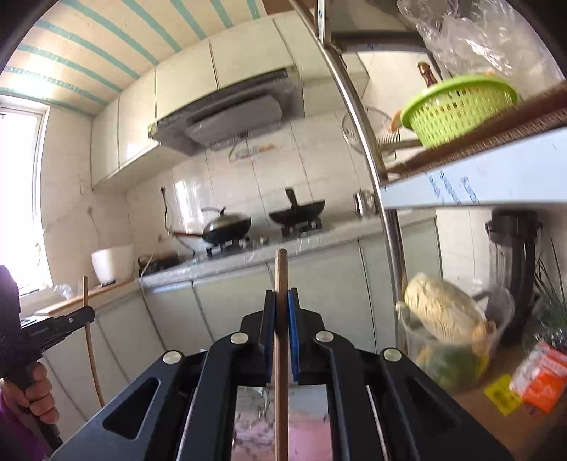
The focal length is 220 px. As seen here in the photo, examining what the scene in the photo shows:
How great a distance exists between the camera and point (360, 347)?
91.8 centimetres

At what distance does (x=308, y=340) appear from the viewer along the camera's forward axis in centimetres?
7.9

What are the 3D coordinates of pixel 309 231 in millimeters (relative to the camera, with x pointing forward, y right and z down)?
(1058, 132, -49)

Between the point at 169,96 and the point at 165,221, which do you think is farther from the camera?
the point at 165,221

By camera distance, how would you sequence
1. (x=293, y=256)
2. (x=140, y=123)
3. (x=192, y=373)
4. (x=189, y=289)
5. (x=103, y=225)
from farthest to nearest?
1. (x=103, y=225)
2. (x=140, y=123)
3. (x=189, y=289)
4. (x=293, y=256)
5. (x=192, y=373)

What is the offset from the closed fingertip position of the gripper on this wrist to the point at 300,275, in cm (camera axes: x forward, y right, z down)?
(78.2, 7.6, 10.4)

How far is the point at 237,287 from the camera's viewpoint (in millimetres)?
957

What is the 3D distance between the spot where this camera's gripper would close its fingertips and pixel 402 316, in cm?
33.5

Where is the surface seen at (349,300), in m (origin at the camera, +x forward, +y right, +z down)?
(0.895, 0.290, 0.256)

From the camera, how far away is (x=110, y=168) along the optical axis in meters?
1.172

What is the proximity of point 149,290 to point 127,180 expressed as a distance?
38.60 inches

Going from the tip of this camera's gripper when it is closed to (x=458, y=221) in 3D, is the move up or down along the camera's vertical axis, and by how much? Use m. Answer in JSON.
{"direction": "up", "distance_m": 0.112}

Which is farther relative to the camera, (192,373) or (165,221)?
(165,221)

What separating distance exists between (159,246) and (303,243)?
1.326 m

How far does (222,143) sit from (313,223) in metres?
0.913

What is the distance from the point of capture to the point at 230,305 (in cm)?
97.4

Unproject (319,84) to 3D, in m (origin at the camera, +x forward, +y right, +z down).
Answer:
(0.953, 0.204, -0.850)

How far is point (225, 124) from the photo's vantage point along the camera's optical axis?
3.937ft

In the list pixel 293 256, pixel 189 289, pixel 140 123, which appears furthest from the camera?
pixel 140 123

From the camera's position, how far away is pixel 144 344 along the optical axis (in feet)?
3.047

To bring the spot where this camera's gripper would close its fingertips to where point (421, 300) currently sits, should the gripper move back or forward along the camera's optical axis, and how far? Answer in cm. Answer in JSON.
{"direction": "forward", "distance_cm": 21.0}

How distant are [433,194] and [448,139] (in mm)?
80

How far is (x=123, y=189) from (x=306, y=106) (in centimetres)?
163.4

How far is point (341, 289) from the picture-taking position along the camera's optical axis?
0.895m

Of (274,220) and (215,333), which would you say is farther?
(274,220)

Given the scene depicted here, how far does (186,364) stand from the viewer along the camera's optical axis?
0.218 feet

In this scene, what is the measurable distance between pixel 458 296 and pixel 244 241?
1.169m
